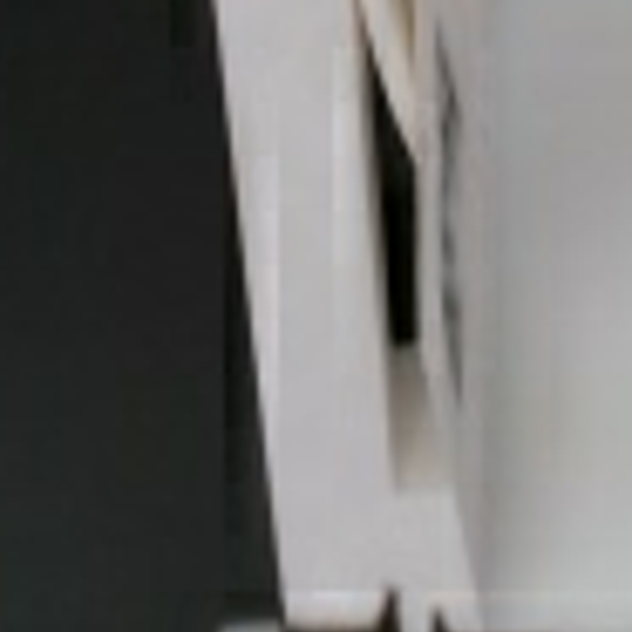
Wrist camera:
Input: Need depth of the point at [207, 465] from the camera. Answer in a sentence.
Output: From where the picture was taken, the point at [207, 465] is about 21.4 cm away.
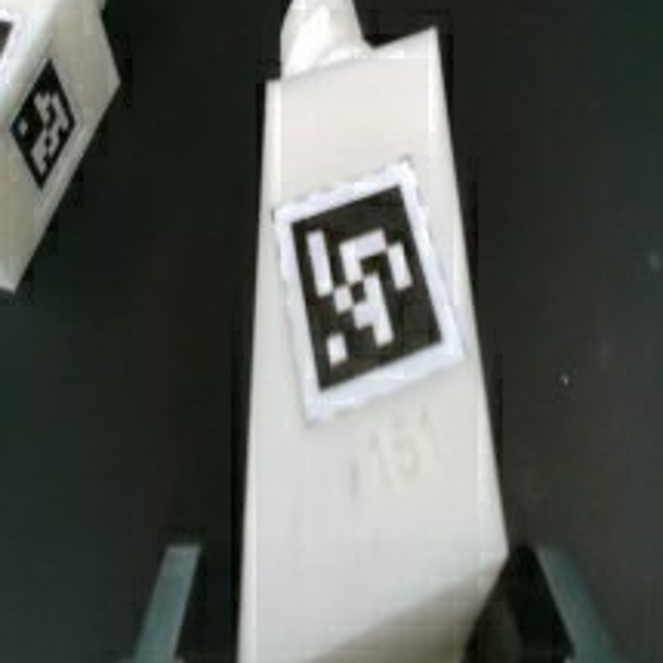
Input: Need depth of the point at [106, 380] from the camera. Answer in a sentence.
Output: From where the picture was taken, the point at [106, 380] is about 16.6 cm away.
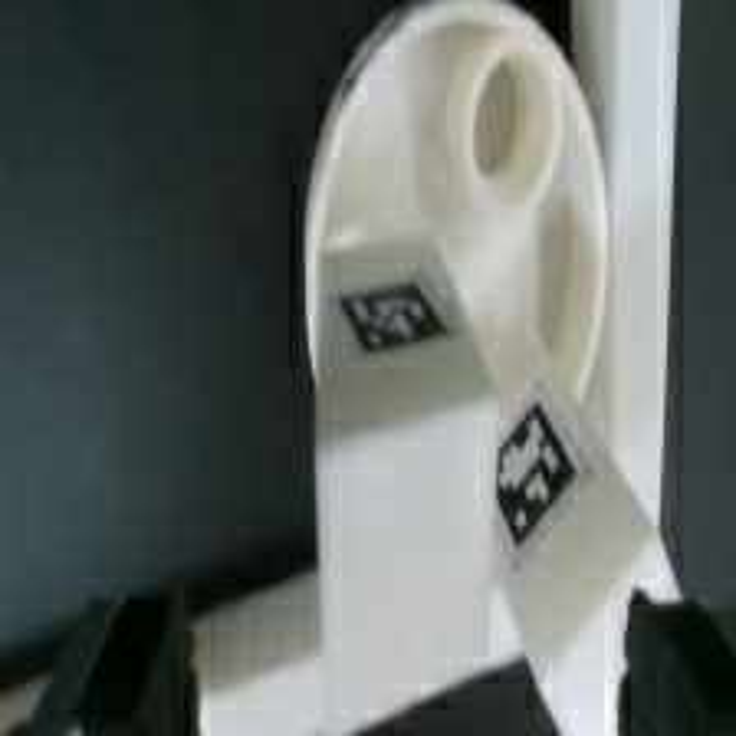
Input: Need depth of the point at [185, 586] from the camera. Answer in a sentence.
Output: From where the picture was taken, the point at [185, 586] is about 21.5 cm away.
